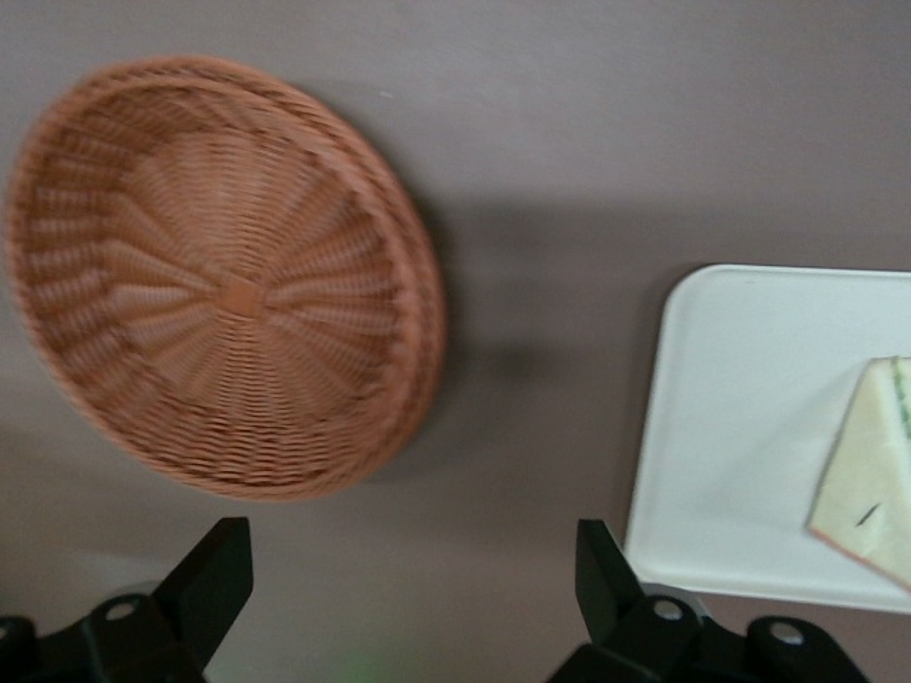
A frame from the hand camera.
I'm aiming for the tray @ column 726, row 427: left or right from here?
It's right for the tray @ column 726, row 427.
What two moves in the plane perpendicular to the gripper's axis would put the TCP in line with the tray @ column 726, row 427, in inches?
Move the gripper 8.0 inches to the right and 1.6 inches down.
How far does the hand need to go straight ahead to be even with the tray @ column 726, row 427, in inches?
Close to 8.8 inches.
